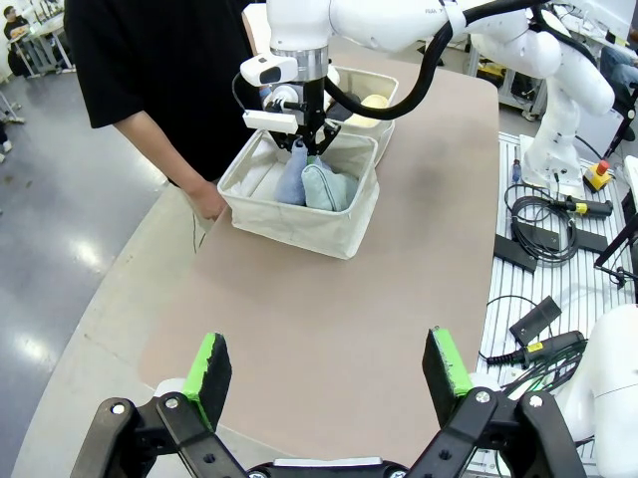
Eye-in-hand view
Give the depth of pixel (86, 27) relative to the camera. 496 mm.
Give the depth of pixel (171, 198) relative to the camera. 2082 mm.
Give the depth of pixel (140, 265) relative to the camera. 1821 mm.
